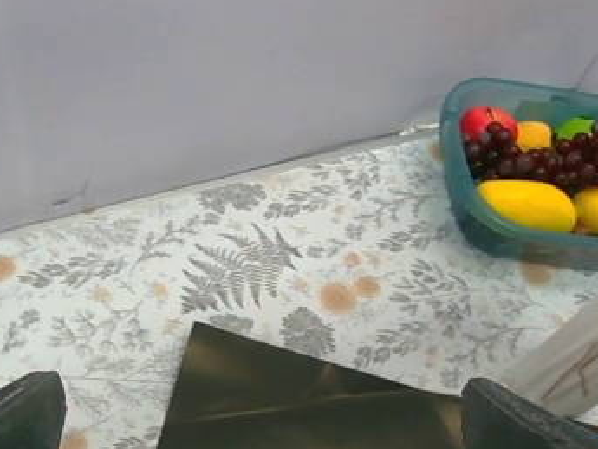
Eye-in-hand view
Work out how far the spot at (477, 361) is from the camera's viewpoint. 74.3 cm
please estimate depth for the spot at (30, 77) 59.2 cm
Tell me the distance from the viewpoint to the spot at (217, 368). 65.3 cm
